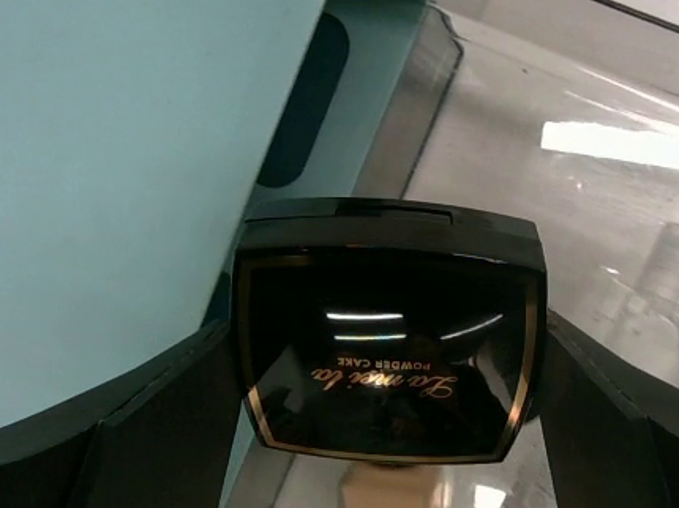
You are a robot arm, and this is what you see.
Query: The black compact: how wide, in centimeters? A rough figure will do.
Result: 6
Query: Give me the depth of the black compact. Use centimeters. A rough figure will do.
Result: 13
